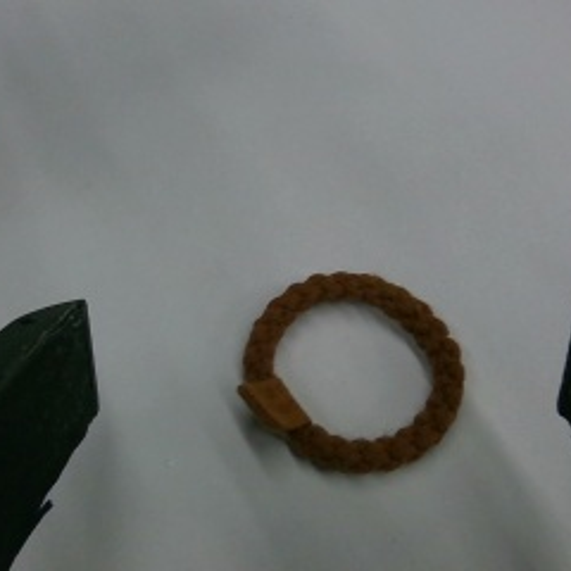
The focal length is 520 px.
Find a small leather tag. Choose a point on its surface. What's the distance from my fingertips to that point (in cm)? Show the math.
Where the fingertips would meet: pixel (323, 315), depth ≈ 11.2 cm
Small leather tag: pixel (267, 396), depth ≈ 12.2 cm
Ahead = object depth - fingertip depth = 12.2 - 11.2 = 1.0 cm
Right of the fingertips ≈ -1.2 cm
Down from the fingertips ≈ 2.0 cm
Straight-line distance = √(ahead² + right² + down²) = √(1.0² + (-1.2)² + 2.0²) = 2.5 cm
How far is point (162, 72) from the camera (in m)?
0.187
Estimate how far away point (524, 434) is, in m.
0.124
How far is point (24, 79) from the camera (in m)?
0.187
